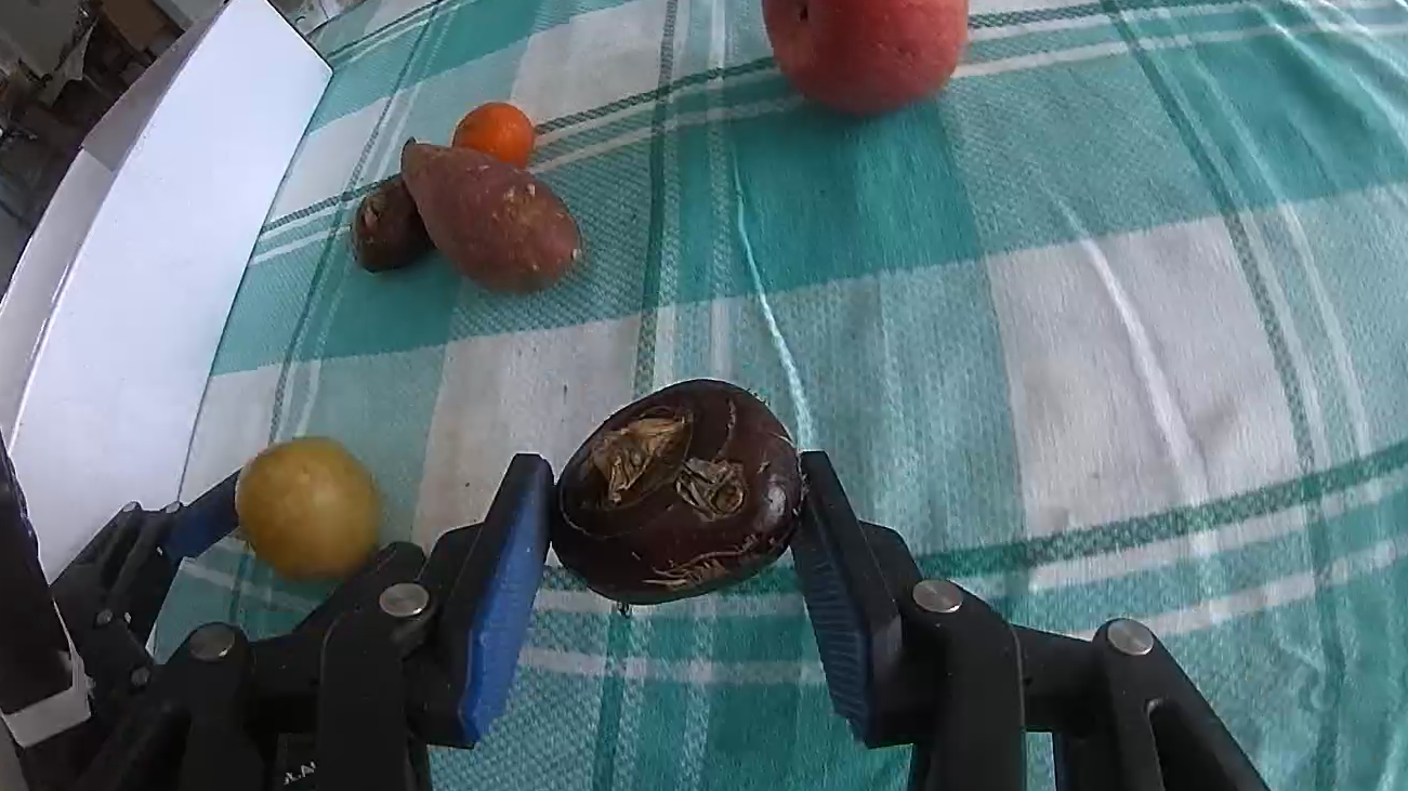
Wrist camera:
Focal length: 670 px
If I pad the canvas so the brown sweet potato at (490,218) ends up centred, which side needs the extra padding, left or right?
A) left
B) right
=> A)
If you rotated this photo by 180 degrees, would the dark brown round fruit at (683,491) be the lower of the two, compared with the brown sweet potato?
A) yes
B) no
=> B)
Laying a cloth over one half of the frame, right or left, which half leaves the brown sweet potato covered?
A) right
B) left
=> B)
